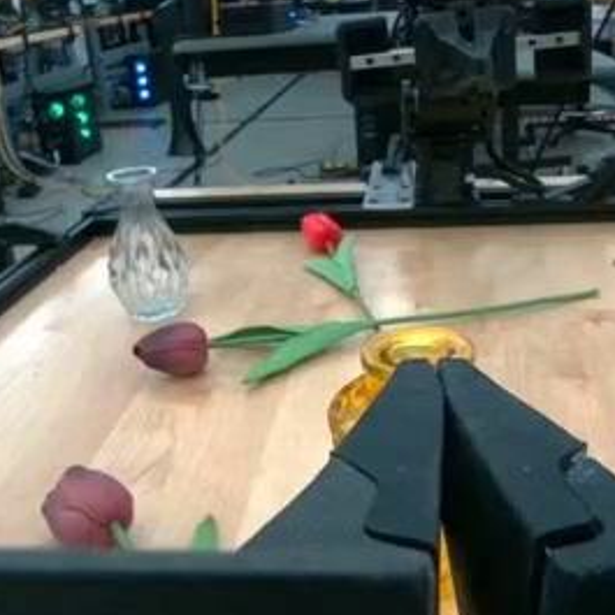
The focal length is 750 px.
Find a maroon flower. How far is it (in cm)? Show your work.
Position in the image: (170, 349)
Opposite edges: (133, 350), (207, 350)
Size in pixels = 207 - 133 = 74 px
Physical size ≈ 4.7 cm
Depth = focal length · physical size / size in pixels = 750 · 4.7 / 74 = 47.6 cm
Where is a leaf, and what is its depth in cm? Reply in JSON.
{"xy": [321, 337], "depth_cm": 52.4}
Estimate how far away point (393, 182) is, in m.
0.81
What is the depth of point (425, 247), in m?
0.70
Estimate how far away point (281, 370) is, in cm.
49.3
